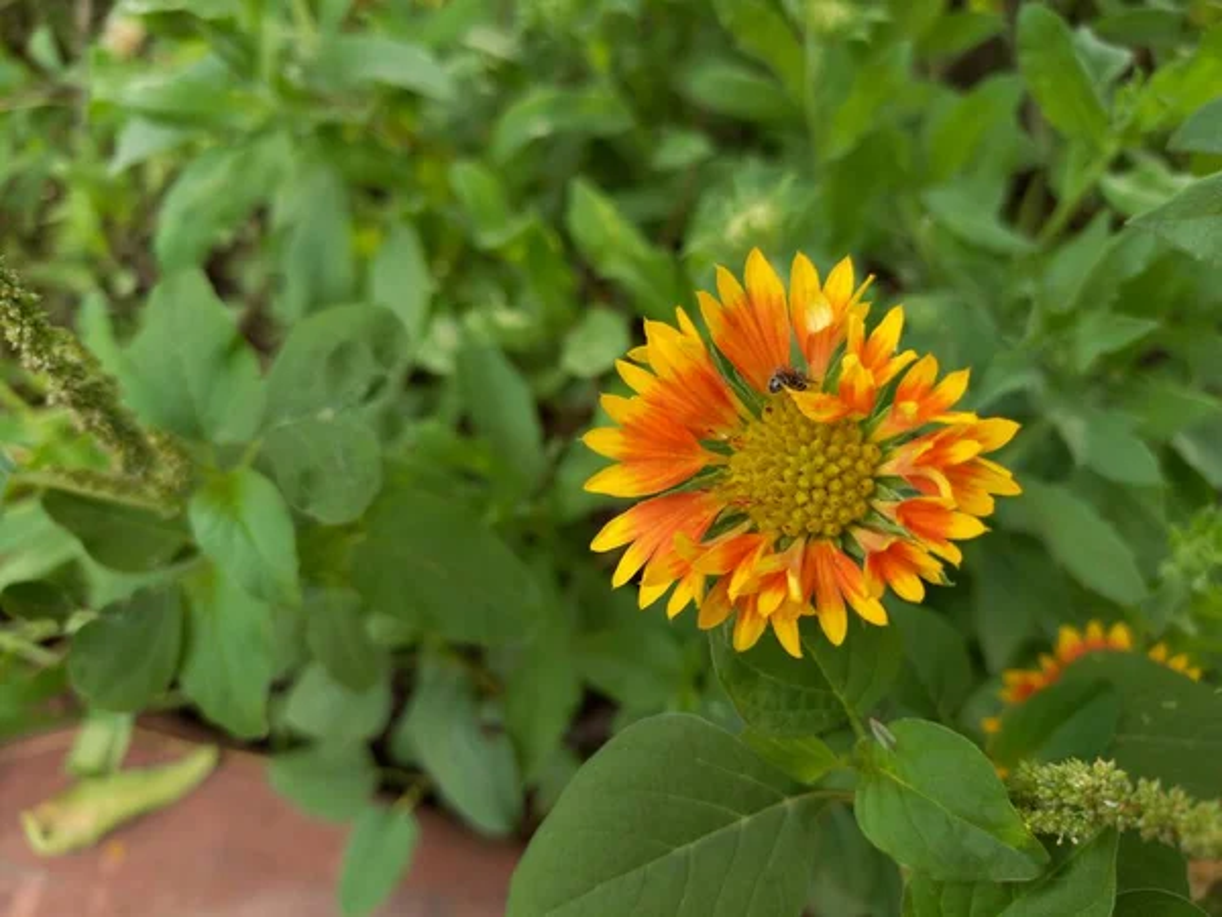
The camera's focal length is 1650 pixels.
will need to grip the yellow flower center disc, how wide is it
Roughly is fine. Answer in a sentence. The real width of the yellow flower center disc is roughly 20 mm.
will need to grip the orange and yellow flower at pixel <793, 459>, how wide is it
Roughly is fine. Answer in a sentence. The real width of the orange and yellow flower at pixel <793, 459> is roughly 58 mm.
Depth to the orange and yellow flower at pixel <793, 459>, please. Roughly is fine. Answer in a sentence. The estimated depth of the orange and yellow flower at pixel <793, 459> from the camera is 227 mm.
what is distance of the yellow flower center disc to the camera
Roughly is fine. Answer in a sentence. The image puts the yellow flower center disc at a depth of 226 mm.
